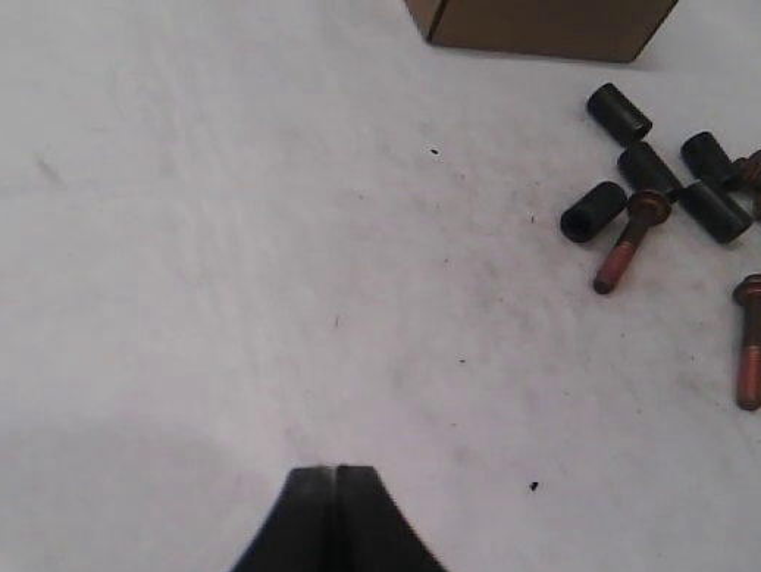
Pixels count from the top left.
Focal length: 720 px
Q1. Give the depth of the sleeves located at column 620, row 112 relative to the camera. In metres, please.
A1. 0.391

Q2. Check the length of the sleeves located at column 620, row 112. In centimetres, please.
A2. 3.5

